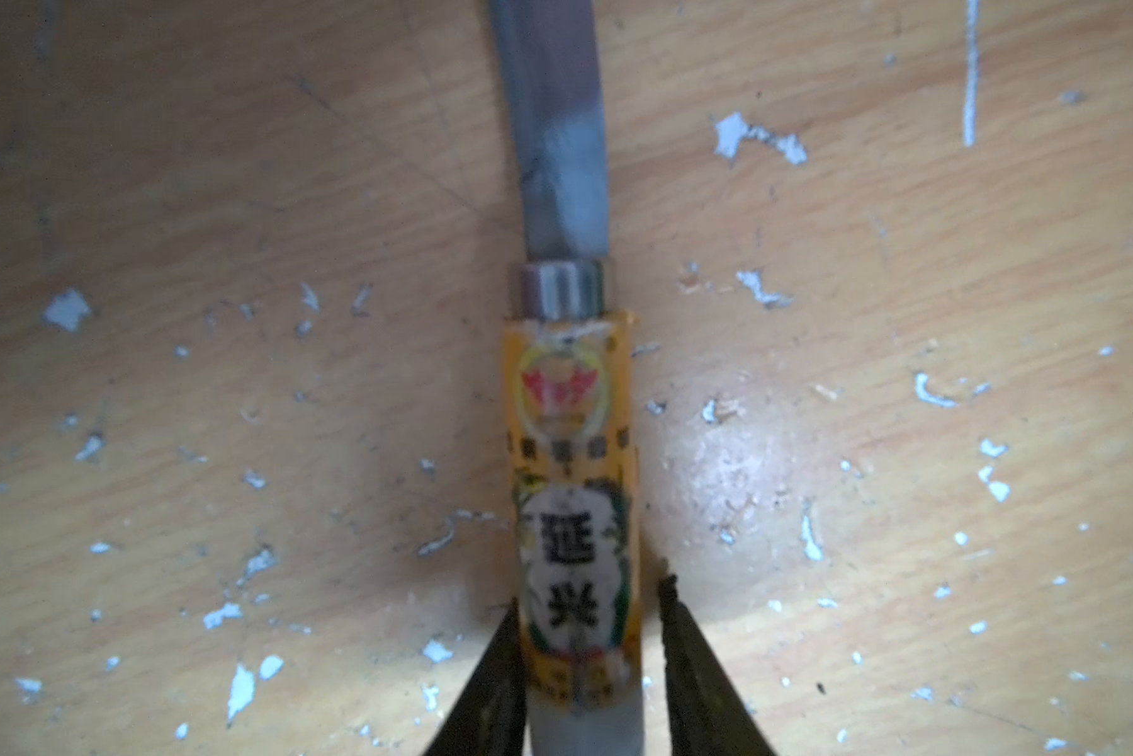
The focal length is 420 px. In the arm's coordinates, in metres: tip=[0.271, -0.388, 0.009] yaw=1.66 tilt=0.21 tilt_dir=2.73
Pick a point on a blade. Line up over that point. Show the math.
Blade: pixel (560, 80)
Going straight down, the gripper lands at: (590, 622)
Gap right in the picture ≈ -0.004 m
Gap up in the picture ≈ 0.099 m
Picture right, in the arm's axes = (cos(yaw), sin(yaw)) = (cos(1.66), sin(1.66)) = (-0.089, 0.996)
Picture up, in the arm's axes = (-sin(yaw), cos(yaw)) = (-0.996, -0.089)
Move = gap right × picture right + gap up × picture up = -0.004 × (-0.089, 0.996) + 0.099 × (-0.996, -0.089) = (-0.098, -0.013) m
Goal = tip + move = (0.271, -0.388) + (-0.098, -0.013) = (0.173, -0.401) m
Distance to move = √((-0.098)² + (-0.013)²) = 0.099 m
Already lined up (within 0.02 m)? 0.099 ≥ 0.02, so no
